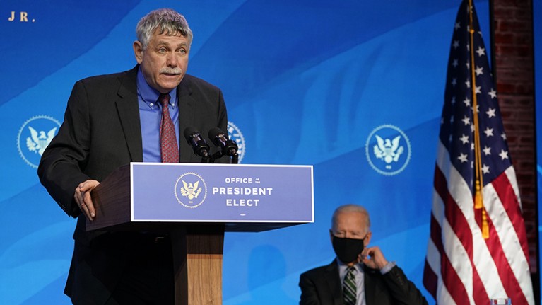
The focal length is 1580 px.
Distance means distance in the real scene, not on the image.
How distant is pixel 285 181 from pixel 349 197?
661cm

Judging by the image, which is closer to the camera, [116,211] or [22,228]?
[116,211]

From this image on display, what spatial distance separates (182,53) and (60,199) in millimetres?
716

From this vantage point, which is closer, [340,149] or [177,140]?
[177,140]

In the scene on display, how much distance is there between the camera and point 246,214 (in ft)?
13.4

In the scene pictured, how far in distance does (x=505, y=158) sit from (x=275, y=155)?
1.59 m

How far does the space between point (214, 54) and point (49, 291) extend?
1.99 metres

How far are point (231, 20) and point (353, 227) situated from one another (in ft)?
7.26

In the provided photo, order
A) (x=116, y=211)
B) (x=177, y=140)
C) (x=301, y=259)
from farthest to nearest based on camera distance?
(x=301, y=259)
(x=177, y=140)
(x=116, y=211)

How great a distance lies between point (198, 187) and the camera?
402 centimetres

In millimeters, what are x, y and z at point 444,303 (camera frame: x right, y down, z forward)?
(1127, 980, 10258)

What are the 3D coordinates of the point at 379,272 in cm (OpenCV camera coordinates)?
(61, 67, 884)

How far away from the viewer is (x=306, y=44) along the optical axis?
1081 centimetres

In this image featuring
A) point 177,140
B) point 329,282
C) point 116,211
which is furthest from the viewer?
point 329,282

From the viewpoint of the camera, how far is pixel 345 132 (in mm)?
10828

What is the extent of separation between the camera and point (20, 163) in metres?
9.62

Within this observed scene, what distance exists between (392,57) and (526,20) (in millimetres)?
1389

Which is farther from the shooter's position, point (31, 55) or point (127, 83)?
point (31, 55)

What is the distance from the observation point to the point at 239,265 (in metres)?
10.3

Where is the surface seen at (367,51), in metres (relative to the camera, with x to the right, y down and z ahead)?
(0.68, -0.71, 11.06)

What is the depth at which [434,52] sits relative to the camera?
11320 mm

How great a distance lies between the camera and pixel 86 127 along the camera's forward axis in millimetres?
5105

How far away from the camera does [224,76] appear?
34.4ft
